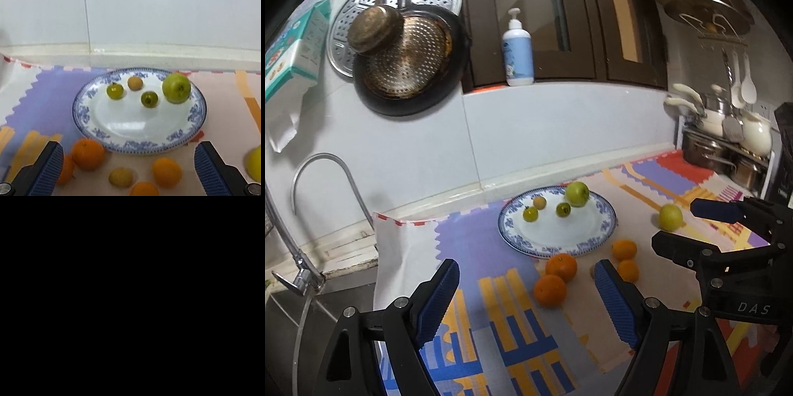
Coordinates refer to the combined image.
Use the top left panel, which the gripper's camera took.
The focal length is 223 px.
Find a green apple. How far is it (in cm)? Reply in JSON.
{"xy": [176, 88], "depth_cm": 35.3}
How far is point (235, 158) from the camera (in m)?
0.27
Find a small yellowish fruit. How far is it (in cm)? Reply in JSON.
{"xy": [121, 177], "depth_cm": 23.4}
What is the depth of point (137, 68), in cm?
45.2
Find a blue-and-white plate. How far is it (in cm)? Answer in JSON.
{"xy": [137, 124], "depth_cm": 33.5}
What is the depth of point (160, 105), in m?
0.37
